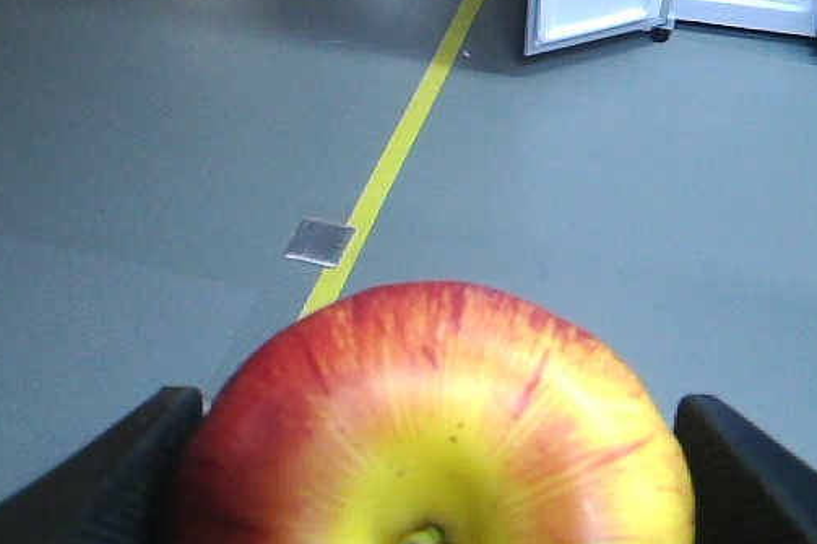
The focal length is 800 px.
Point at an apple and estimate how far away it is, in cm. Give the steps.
Pixel: (432, 478)
Edge pixels: (176, 473), (687, 473)
Apparent size = 687 - 176 = 511 px
True size ≈ 6.7 cm
Depth = focal length * true size / apparent size = 800 * 6.7 / 511 = 10.5 cm
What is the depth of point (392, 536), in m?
0.10
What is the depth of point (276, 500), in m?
0.10
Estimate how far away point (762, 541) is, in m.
0.09
